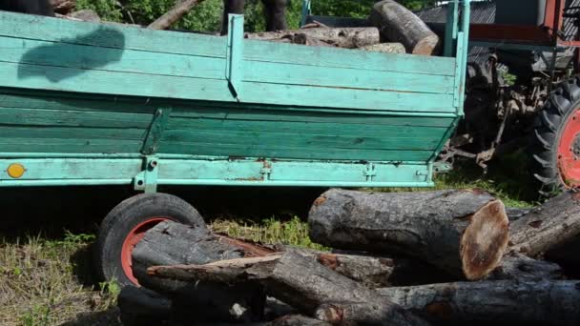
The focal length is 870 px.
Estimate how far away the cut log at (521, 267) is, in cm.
383.0
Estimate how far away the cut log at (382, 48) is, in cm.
603.5
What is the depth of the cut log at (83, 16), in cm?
610.0
